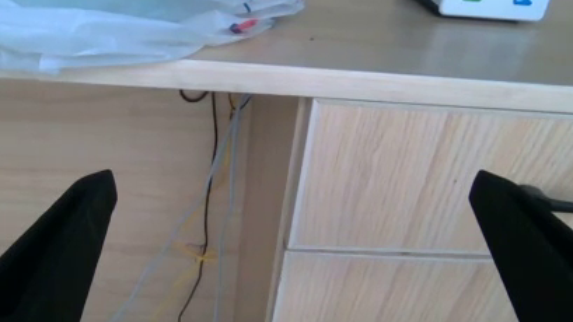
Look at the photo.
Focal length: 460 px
Out of the spot at column 206, row 247 and the spot at column 346, row 228, which is closer in?
The spot at column 346, row 228 is closer to the camera.
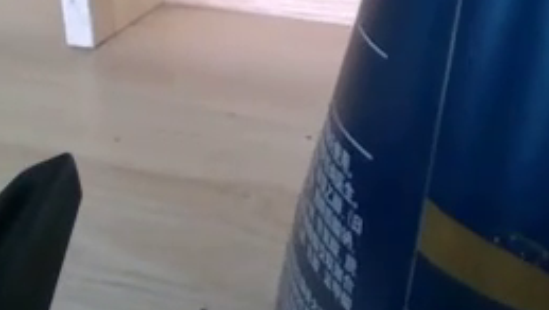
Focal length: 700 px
Out of the spot at column 138, row 122 and the spot at column 176, row 304, which is closer in?
The spot at column 176, row 304 is closer to the camera.
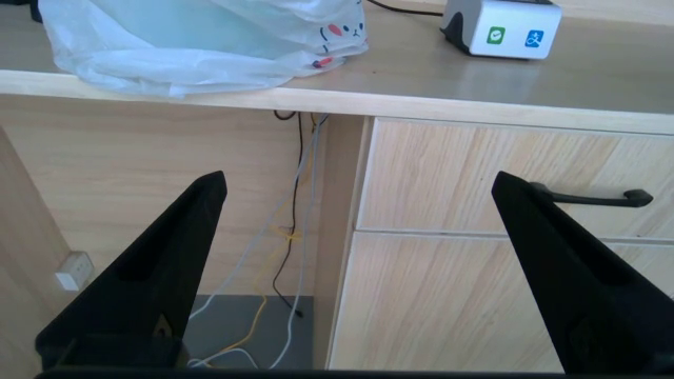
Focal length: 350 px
Out of the drawers at column 453, row 181 and the spot at column 97, row 167, which is closer in?
The drawers at column 453, row 181 is closer to the camera.
